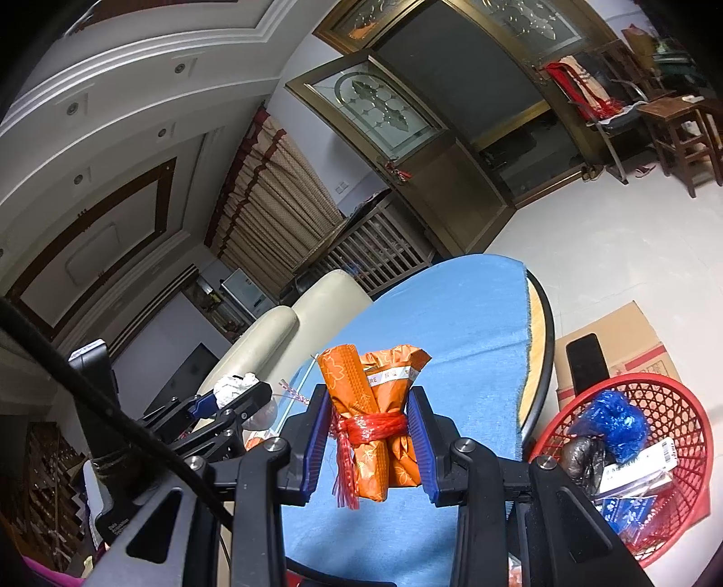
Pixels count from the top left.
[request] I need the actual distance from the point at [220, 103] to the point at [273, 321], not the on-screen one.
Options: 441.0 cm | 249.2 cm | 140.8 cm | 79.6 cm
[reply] 249.2 cm
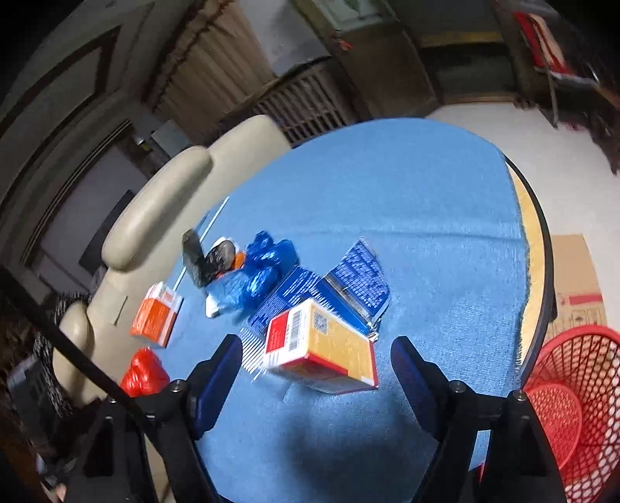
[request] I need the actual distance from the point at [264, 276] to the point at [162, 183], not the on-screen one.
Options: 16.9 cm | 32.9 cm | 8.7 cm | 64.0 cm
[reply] 64.0 cm
